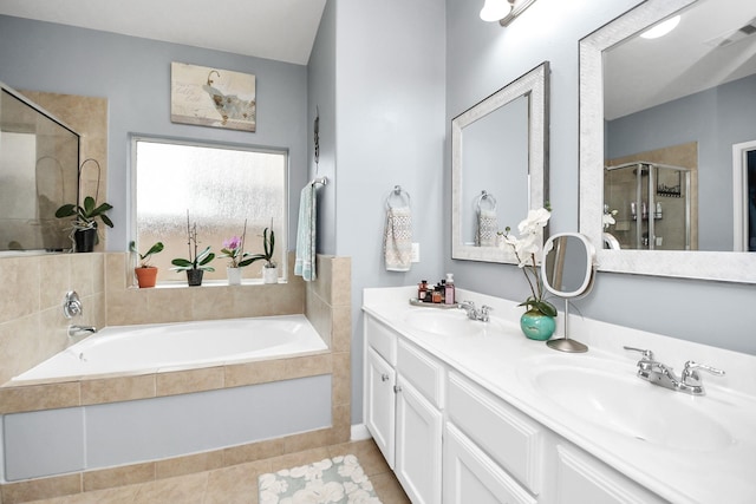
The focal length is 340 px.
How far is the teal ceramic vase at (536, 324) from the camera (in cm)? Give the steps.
Edge pixels: (520, 325), (556, 325)
Actual span: about 13.7 cm
Apparent span = 556 - 520 = 36 px
Distance = focal length * actual span / apparent span = 340 * 13.7 / 36 = 129.4 cm
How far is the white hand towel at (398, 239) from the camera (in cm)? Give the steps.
Edge pixels: (398, 207), (398, 271)
Actual span: about 37.4 cm
Apparent span = 271 - 207 = 64 px
Distance = focal length * actual span / apparent span = 340 * 37.4 / 64 = 198.7 cm
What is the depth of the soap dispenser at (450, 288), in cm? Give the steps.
Edge pixels: (450, 273), (449, 304)
Actual span: about 18.2 cm
Apparent span = sqrt((450 - 449)^2 + (304 - 273)^2) = 31 px
Distance = focal length * actual span / apparent span = 340 * 18.2 / 31 = 199.6 cm
